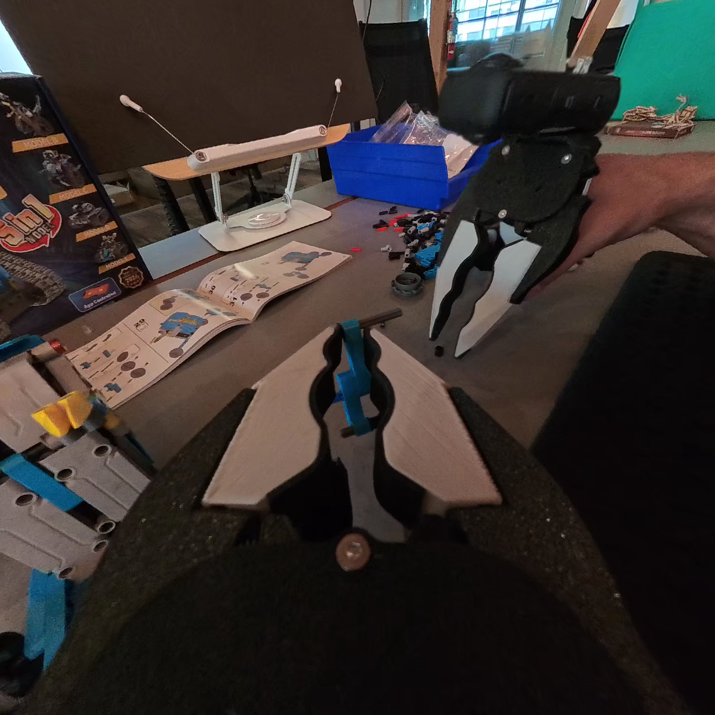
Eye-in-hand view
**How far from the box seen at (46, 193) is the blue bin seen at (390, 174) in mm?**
roughly 490 millimeters

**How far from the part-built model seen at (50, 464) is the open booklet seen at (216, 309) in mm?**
roughly 230 millimeters

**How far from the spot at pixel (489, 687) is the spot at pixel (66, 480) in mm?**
roughly 190 millimeters

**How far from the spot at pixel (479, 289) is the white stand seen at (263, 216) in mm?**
roughly 442 millimeters

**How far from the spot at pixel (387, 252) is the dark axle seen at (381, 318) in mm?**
roughly 326 millimeters

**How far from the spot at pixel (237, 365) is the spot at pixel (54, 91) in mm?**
roughly 368 millimeters

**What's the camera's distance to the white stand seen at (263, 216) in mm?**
Roughly 579 millimeters.

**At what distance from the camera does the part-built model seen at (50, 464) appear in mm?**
Depth: 139 millimeters.

